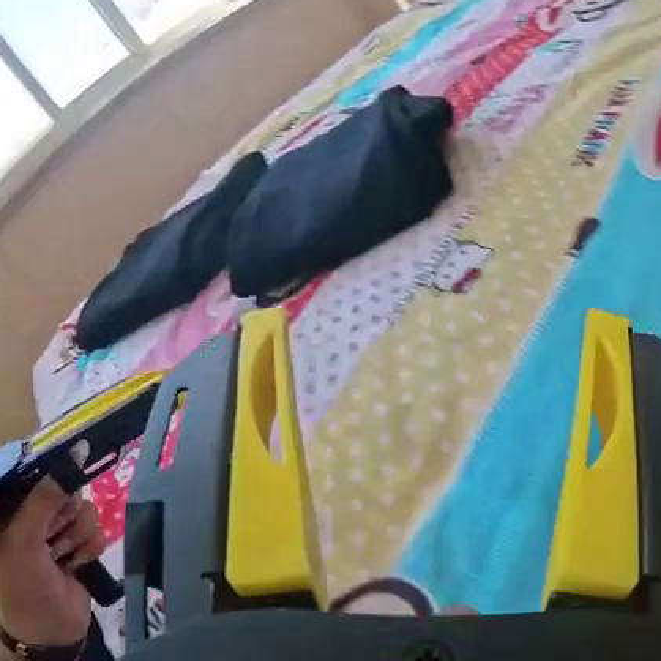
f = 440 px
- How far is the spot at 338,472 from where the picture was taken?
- roughly 29.3 centimetres
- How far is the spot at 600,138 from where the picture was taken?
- roughly 34.4 centimetres
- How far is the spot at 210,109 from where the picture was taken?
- roughly 133.4 centimetres
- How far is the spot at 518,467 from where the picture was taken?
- roughly 22.4 centimetres
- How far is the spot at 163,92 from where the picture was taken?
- roughly 124.6 centimetres
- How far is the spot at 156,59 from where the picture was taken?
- roughly 122.3 centimetres
